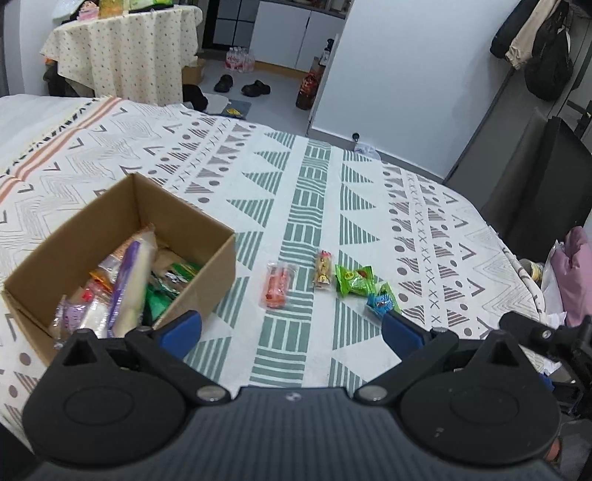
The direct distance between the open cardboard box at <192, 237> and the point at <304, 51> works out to 251 centimeters.
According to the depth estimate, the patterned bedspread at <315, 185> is 48 centimeters from the camera.
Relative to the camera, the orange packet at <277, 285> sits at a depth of 31 centimeters.
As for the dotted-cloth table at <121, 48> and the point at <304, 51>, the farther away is the point at <304, 51>.
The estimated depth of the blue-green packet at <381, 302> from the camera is 32 centimeters.
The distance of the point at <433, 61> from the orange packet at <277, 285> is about 141 centimeters.
